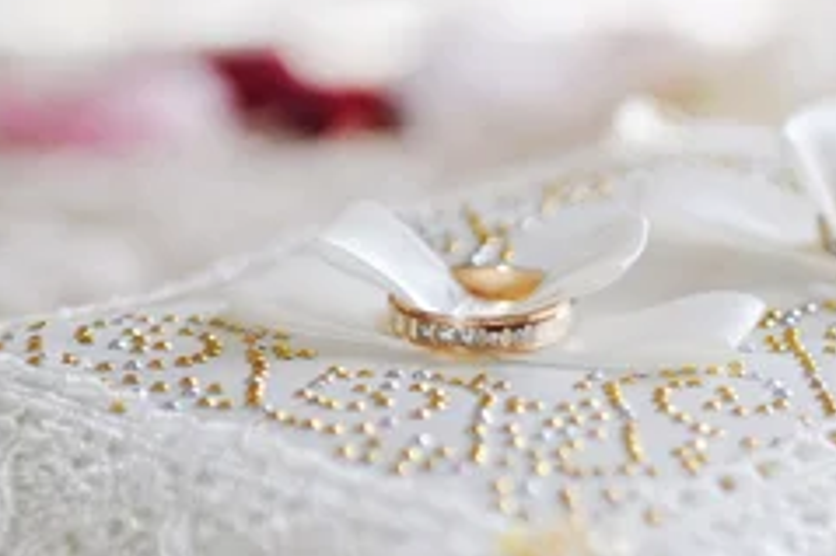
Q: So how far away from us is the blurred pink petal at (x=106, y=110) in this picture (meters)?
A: I'd say 0.619 meters.
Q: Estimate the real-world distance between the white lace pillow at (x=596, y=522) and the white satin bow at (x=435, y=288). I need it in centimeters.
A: I'd say 5.8 centimeters.
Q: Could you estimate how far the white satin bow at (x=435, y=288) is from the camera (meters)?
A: Roughly 0.402 meters from the viewpoint.
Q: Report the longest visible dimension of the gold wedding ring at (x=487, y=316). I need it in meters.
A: Maybe 0.022 meters.
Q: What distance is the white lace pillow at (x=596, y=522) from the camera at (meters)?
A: Depth: 0.354 meters.
